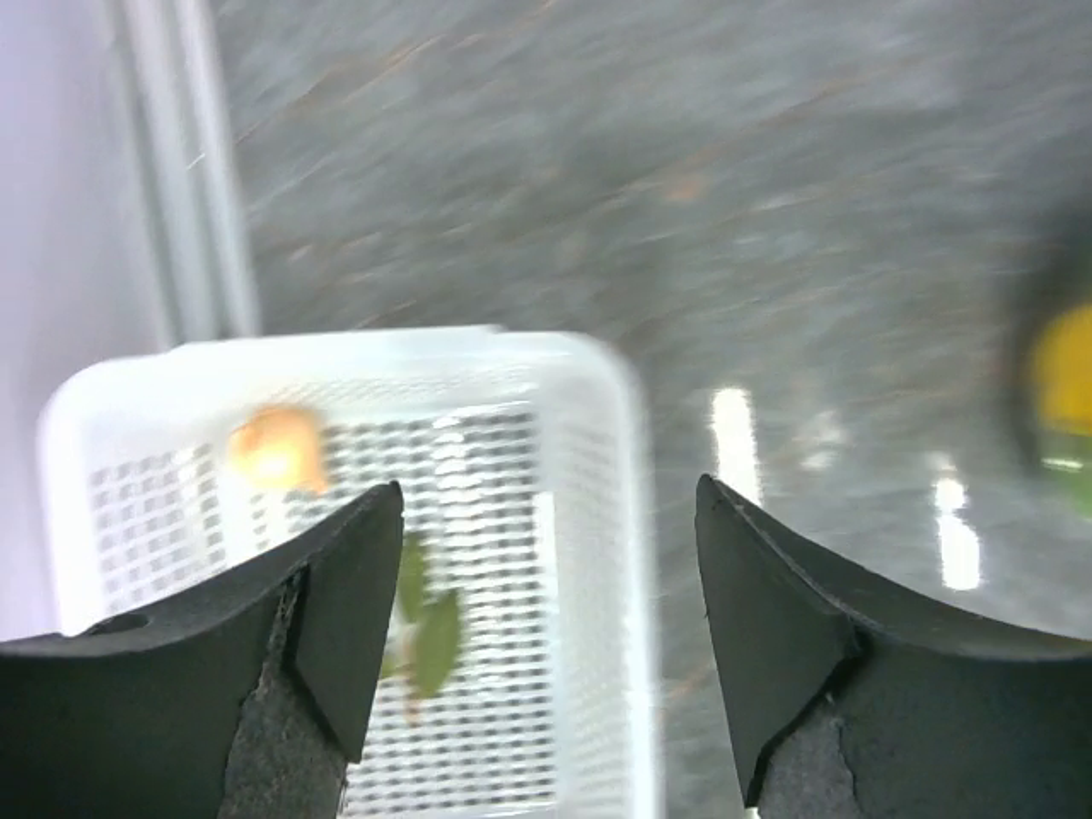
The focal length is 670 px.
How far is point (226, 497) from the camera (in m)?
0.390
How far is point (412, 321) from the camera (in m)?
0.394
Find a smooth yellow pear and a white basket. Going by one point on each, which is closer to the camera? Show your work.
Smooth yellow pear: pixel (275, 451), depth ≈ 35.2 cm
White basket: pixel (509, 434), depth ≈ 40.3 cm
Depths: 35.2 < 40.3
Closer: smooth yellow pear
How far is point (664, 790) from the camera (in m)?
0.445
